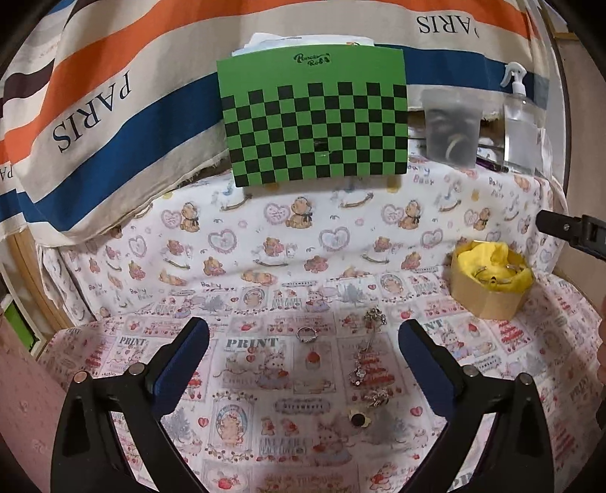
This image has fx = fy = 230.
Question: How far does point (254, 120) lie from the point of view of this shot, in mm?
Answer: 181mm.

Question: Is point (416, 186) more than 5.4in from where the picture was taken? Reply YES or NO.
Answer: YES.

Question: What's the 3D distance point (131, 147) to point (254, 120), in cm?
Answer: 15.0cm.

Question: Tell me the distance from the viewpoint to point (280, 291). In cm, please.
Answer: 28.8cm.

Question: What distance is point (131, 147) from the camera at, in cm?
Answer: 19.0cm.

